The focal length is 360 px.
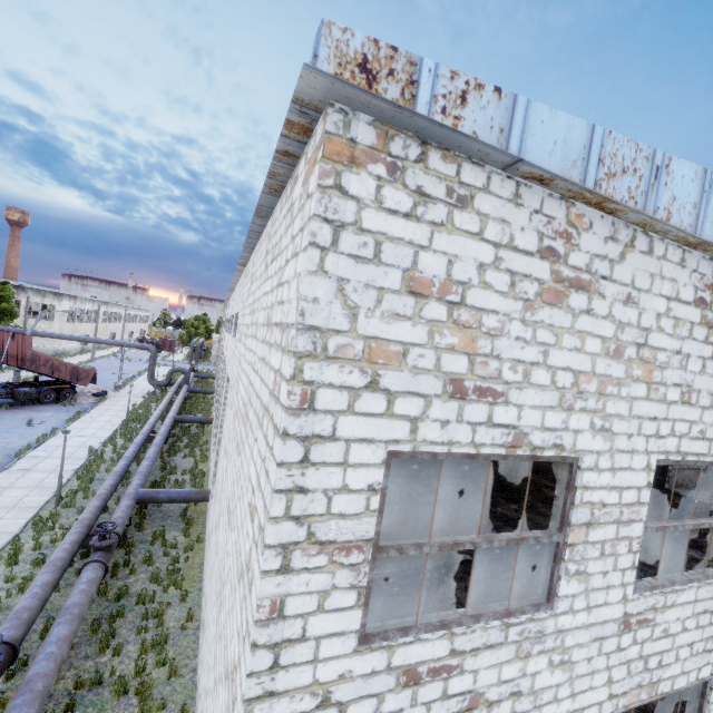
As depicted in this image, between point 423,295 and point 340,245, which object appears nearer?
point 340,245

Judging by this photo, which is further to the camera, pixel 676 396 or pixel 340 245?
pixel 676 396

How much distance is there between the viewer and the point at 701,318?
5.39 metres

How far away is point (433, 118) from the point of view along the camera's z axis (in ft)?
10.4

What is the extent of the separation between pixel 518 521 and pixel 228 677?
834cm

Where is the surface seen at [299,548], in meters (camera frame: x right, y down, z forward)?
(-0.55, 1.83, 3.39)

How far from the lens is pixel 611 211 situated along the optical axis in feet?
14.4

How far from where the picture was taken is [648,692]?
227 inches

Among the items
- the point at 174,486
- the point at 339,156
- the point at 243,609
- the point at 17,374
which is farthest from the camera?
the point at 17,374

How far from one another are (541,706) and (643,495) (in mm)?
3237

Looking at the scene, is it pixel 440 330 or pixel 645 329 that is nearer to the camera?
pixel 440 330

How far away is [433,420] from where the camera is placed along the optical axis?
3.81 metres

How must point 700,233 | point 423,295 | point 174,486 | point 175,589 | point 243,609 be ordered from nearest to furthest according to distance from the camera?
point 423,295 < point 243,609 < point 700,233 < point 175,589 < point 174,486

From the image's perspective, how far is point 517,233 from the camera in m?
4.00

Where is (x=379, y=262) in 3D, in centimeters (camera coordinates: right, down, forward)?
(22, -91, 343)

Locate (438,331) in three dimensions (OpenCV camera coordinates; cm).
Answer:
(86, -26, 374)

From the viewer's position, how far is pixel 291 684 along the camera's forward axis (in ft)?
11.4

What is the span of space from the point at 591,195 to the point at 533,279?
3.74 ft

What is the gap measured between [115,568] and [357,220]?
49.2 feet

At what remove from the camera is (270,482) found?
134 inches

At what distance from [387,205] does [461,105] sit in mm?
1098

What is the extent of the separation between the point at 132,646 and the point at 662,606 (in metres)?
12.2

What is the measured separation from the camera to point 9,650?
7801 millimetres
